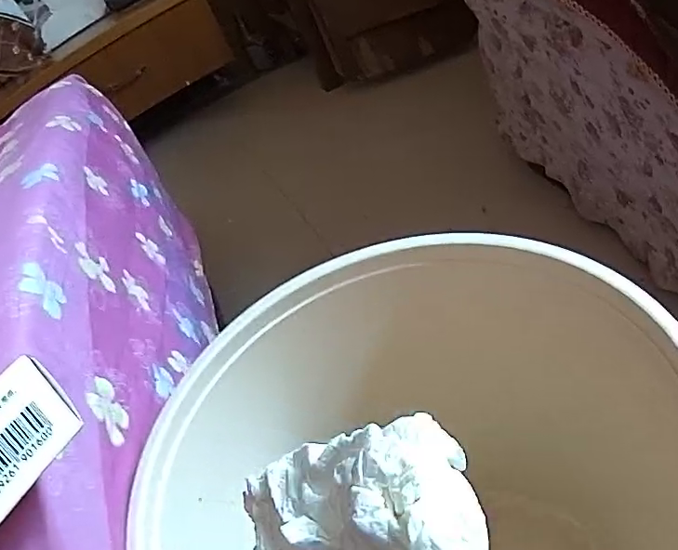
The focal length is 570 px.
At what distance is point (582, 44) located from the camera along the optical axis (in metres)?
0.542

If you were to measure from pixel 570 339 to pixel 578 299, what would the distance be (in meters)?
0.029

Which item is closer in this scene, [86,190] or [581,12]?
[86,190]

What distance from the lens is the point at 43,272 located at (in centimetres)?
29.3

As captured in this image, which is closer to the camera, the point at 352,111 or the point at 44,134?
the point at 44,134

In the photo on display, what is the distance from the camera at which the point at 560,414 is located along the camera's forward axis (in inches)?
12.94

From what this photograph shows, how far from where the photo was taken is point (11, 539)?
155 mm

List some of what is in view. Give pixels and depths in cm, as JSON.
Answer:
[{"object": "crumpled tissue", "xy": [380, 514], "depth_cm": 9.6}]

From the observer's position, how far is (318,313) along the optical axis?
31.9 cm

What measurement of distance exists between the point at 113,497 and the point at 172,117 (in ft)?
5.256

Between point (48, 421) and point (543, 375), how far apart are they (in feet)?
0.872

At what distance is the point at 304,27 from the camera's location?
132.2 centimetres

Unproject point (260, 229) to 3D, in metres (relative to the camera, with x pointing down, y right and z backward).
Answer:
(-0.088, -0.143, -1.059)

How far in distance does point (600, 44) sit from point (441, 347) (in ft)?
1.281

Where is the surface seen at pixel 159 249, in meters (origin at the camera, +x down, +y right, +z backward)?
(-0.033, -0.183, -0.573)

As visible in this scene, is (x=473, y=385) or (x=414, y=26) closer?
(x=473, y=385)

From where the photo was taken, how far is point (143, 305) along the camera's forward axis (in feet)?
1.392

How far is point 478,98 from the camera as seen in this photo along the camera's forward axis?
1.151 metres
